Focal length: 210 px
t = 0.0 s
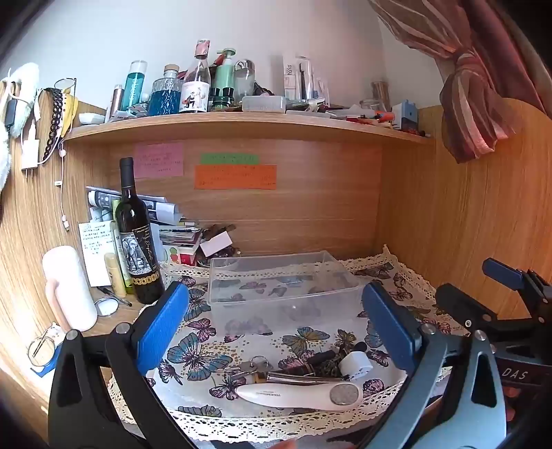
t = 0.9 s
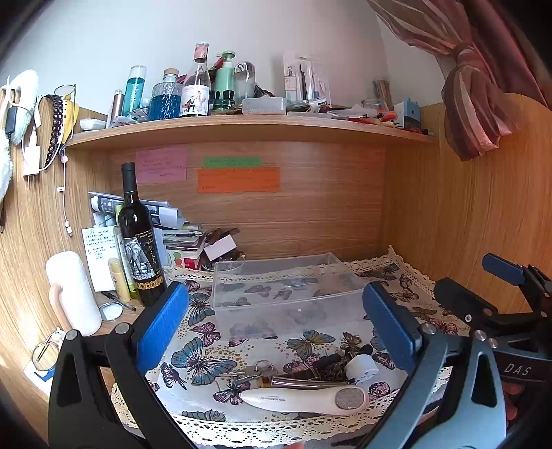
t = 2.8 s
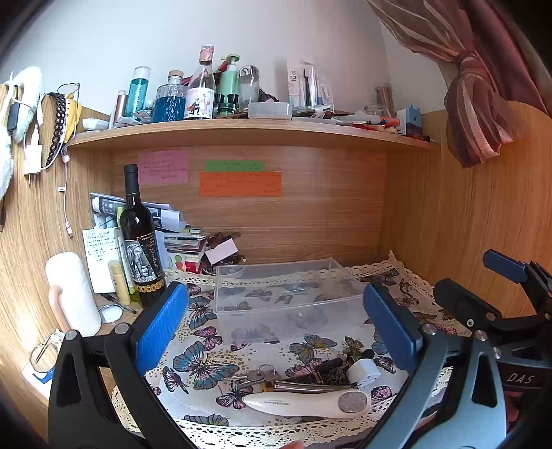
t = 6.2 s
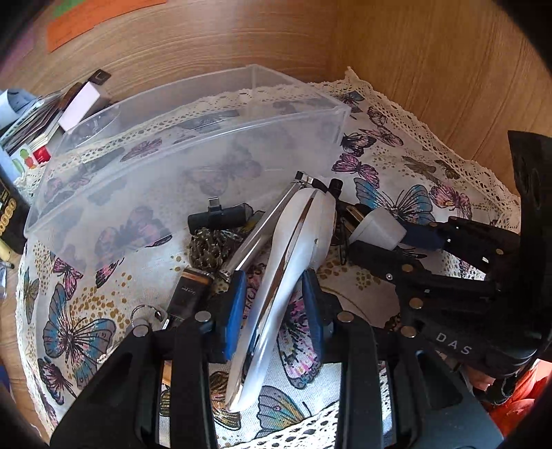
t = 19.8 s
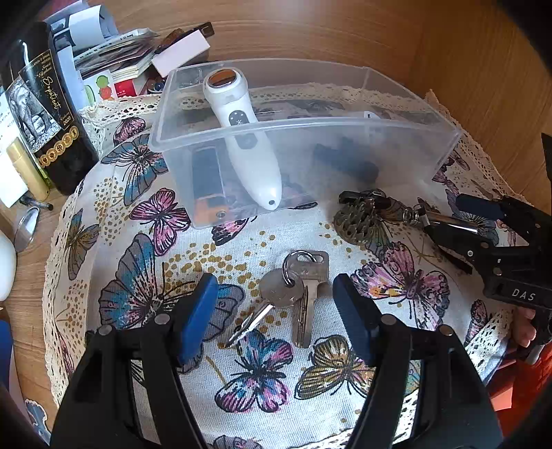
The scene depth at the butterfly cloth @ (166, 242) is 12.8 centimeters.
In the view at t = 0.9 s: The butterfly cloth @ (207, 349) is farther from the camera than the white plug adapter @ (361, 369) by 6.6 centimeters.
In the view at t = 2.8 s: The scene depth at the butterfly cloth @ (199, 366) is 24.0 centimeters.
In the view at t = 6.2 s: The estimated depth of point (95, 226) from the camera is 9.8 centimeters.
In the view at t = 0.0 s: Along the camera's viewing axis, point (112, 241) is 36.1 centimeters out.
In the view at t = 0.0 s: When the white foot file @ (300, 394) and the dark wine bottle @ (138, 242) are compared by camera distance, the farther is the dark wine bottle.
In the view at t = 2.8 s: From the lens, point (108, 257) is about 34.9 centimeters away.
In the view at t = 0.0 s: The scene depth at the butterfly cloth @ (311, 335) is 30.9 centimeters.
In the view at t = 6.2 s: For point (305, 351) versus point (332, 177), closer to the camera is point (305, 351).
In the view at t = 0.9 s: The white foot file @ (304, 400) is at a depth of 17.0 centimeters.
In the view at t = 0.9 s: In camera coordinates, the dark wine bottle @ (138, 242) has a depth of 32.2 centimeters.
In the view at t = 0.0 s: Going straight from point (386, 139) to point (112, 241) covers 62.3 centimeters.
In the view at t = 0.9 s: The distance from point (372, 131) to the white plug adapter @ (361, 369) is 35.8 centimeters.
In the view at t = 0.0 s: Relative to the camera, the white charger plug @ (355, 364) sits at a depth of 21.2 centimeters.
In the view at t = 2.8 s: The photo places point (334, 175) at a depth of 54.4 centimeters.
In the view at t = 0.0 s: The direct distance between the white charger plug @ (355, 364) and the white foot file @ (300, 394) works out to 8.2 centimeters.
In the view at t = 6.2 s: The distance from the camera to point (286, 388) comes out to 9.6 centimeters.
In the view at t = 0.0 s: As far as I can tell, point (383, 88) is 43.2 centimeters from the camera.
